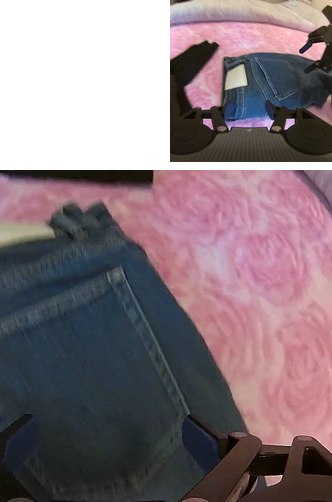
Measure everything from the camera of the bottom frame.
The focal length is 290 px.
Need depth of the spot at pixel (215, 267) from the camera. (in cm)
Roughly 31.0 cm.
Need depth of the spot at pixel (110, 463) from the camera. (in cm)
Roughly 21.3 cm.
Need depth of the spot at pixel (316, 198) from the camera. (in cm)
Roughly 39.2 cm.
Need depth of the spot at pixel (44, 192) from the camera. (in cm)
Roughly 30.2 cm.
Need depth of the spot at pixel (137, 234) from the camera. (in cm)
Roughly 30.5 cm.
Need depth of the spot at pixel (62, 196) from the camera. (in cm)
Roughly 30.4 cm.
